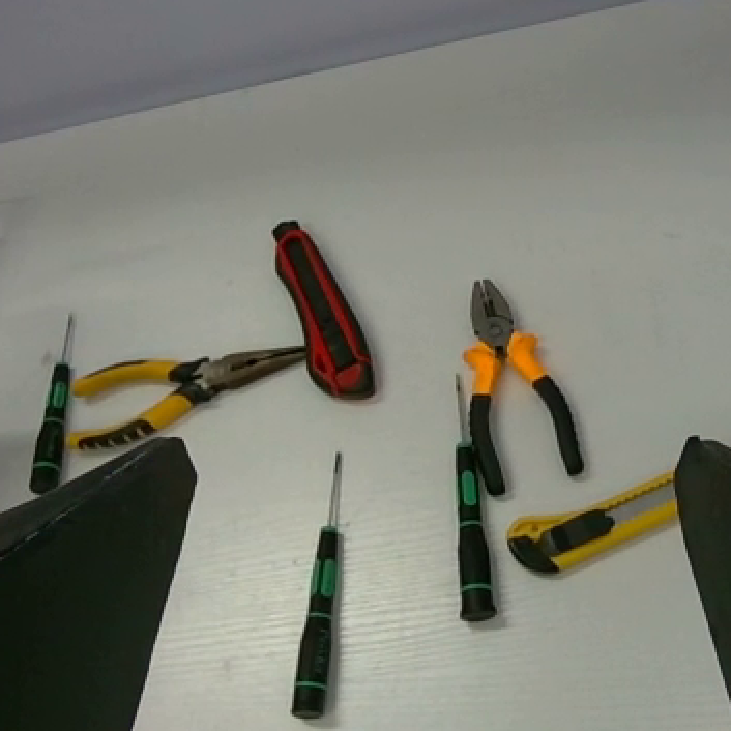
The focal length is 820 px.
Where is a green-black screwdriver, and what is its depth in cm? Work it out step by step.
Pixel: (317, 636)
Edge pixels: (307, 718), (338, 453)
Span in the image = sqrt((338 - 307)^2 + (718 - 453)^2) = 267 px
Real span: about 14.5 cm
Distance from the camera = focal length * real span / span in the image = 820 * 14.5 / 267 = 44.5 cm
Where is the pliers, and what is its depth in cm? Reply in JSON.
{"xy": [491, 315], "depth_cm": 49.7}
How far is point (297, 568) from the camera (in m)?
0.447
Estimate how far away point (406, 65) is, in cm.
66.3
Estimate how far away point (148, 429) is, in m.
0.515
